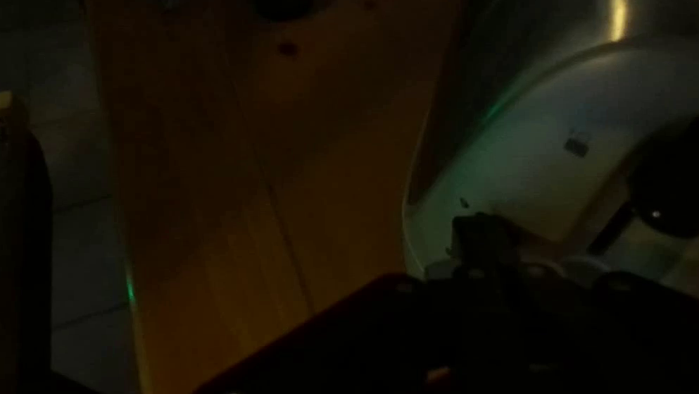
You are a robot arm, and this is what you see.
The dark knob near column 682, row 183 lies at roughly 12.1 cm from the camera.
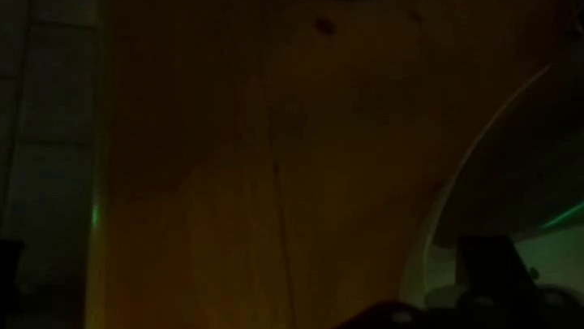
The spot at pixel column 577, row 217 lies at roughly 19.2 cm from the camera.
